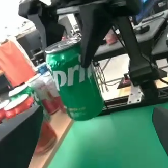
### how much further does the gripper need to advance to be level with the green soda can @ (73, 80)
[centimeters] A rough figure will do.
About 13 centimeters along the axis.

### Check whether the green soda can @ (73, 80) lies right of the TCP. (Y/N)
N

